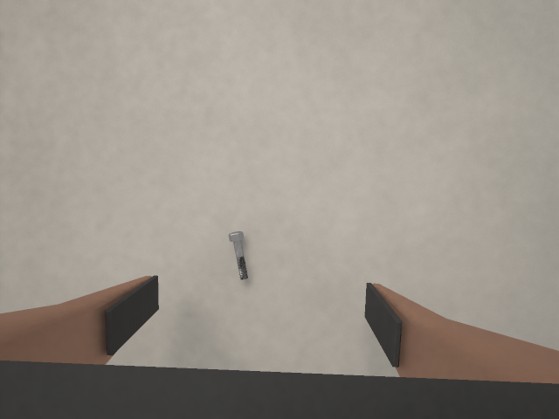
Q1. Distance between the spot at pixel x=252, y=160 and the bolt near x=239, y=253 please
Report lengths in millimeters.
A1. roughly 45 mm

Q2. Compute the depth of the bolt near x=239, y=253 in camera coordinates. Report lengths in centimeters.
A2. roughly 13.7 cm

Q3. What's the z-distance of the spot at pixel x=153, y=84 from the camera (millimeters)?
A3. roughly 135 mm

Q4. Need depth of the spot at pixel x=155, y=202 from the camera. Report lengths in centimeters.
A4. roughly 14.0 cm

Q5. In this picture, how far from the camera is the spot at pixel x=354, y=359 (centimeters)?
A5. roughly 14.7 cm

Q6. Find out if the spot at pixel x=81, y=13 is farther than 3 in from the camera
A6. yes

